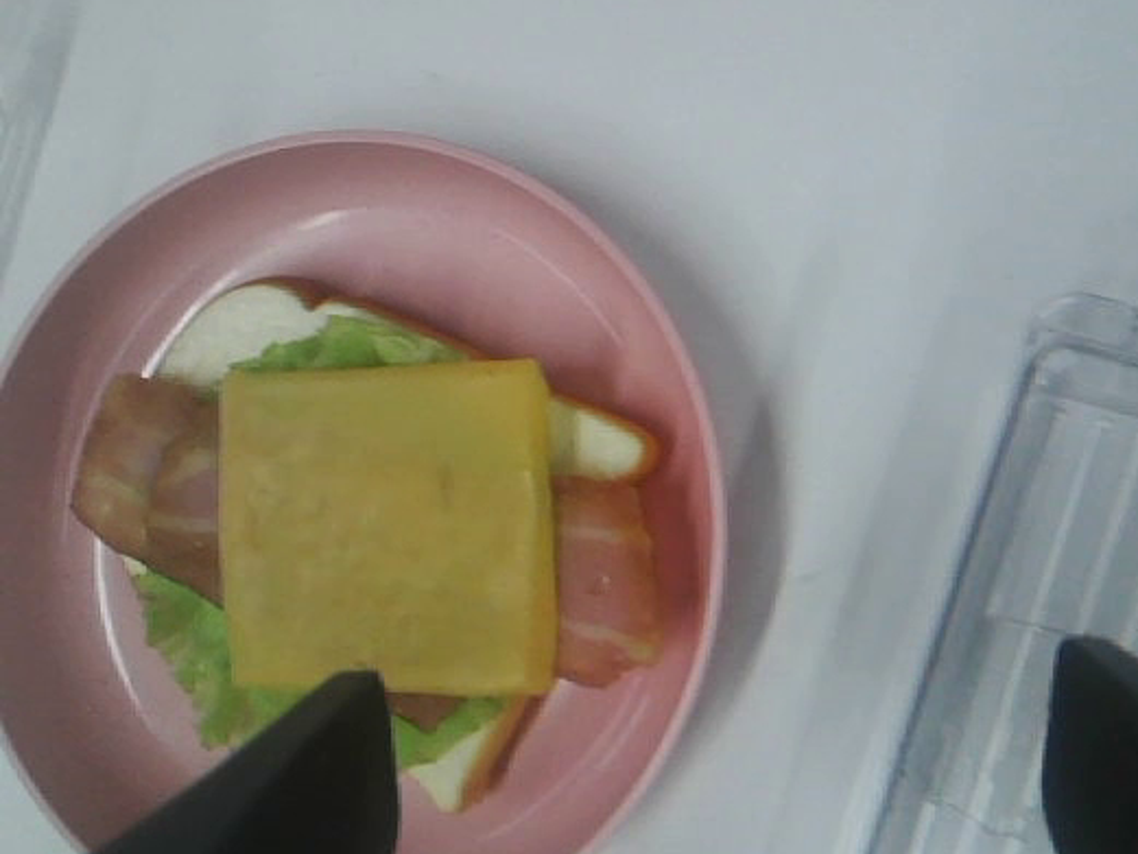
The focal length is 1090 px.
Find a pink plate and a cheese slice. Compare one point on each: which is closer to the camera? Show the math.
Pink plate: pixel (405, 221), depth ≈ 29.4 cm
Cheese slice: pixel (385, 505), depth ≈ 26.4 cm
Comparison: 26.4 < 29.4
Answer: cheese slice
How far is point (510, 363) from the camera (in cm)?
26.1
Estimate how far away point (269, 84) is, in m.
0.32
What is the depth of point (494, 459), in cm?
25.7
